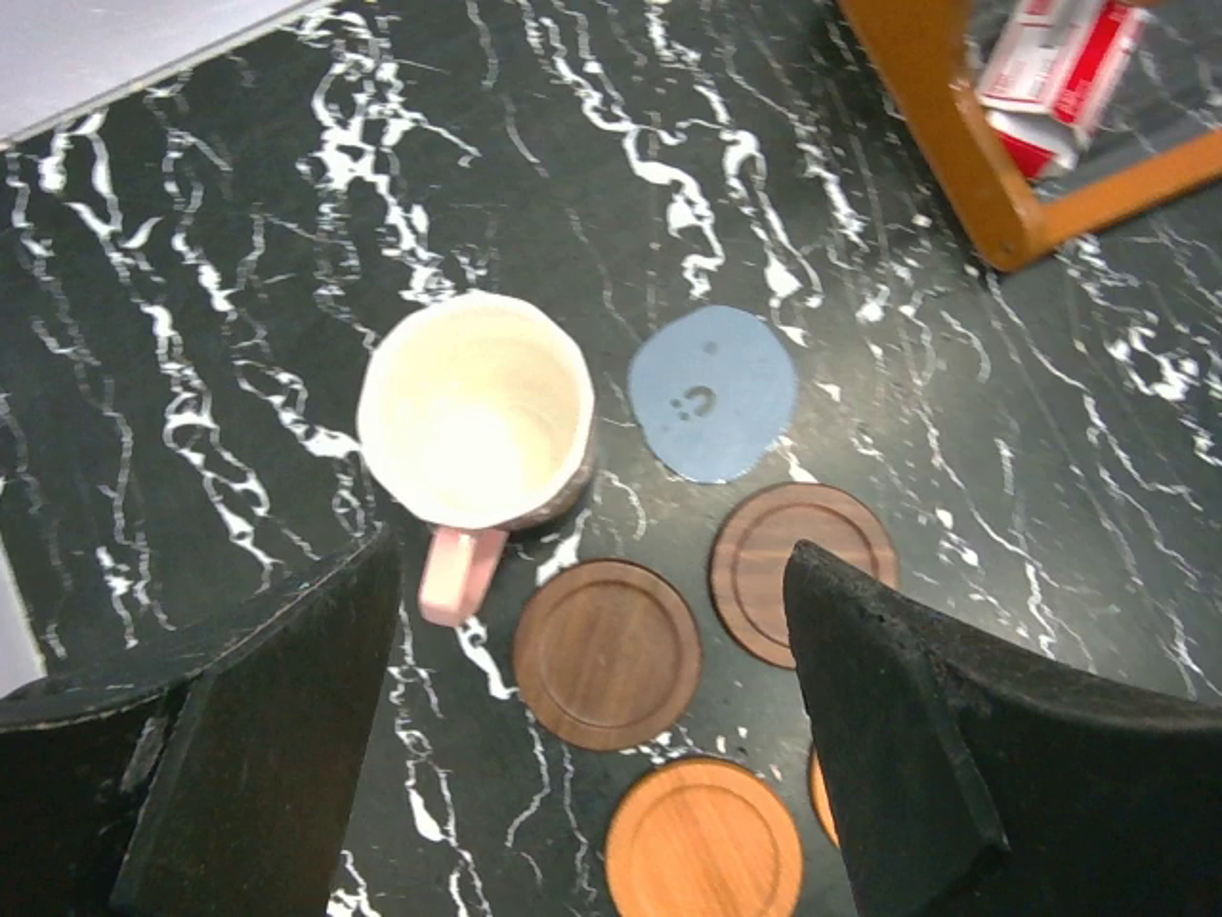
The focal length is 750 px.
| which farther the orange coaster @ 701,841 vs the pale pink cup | the orange coaster |
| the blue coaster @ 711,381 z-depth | 37.6 cm |
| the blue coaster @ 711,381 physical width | 8.4 cm |
